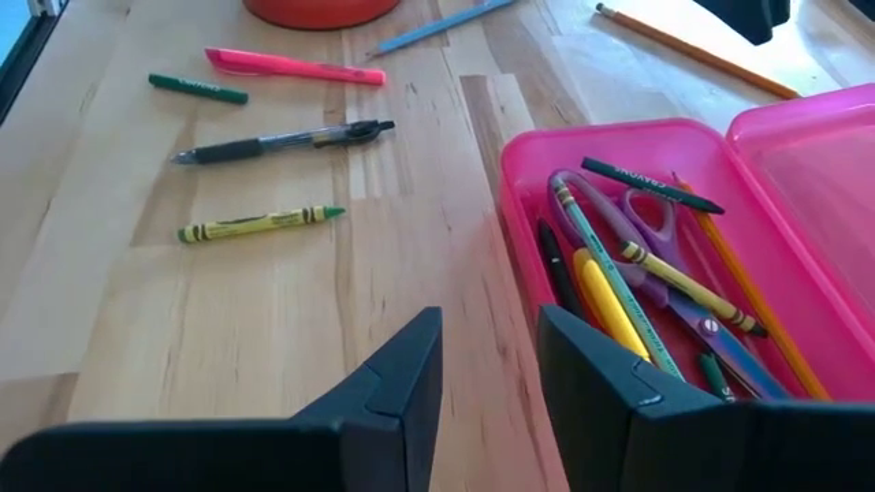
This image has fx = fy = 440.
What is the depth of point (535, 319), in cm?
22.9
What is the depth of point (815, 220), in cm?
27.9
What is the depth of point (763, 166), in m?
0.288
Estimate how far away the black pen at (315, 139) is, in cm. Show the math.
Actual size ~ 14.0 cm
Edges: (174, 161), (393, 127)
Size in the image = sqrt((393 - 174)**2 + (161 - 127)**2) = 222 px
Depth = focal length * actual size / size in the image = 440 * 14.0 / 222 = 27.7 cm
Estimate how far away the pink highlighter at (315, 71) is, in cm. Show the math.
Actual size ~ 13.2 cm
Edges: (208, 58), (385, 81)
Size in the image = sqrt((385 - 208)**2 + (81 - 58)**2) = 178 px
Depth = focal length * actual size / size in the image = 440 * 13.2 / 178 = 32.6 cm
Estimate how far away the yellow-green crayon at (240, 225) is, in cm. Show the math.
Actual size ~ 9.3 cm
Edges: (178, 235), (344, 211)
Size in the image = sqrt((344 - 178)**2 + (235 - 211)**2) = 168 px
Depth = focal length * actual size / size in the image = 440 * 9.3 / 168 = 24.4 cm
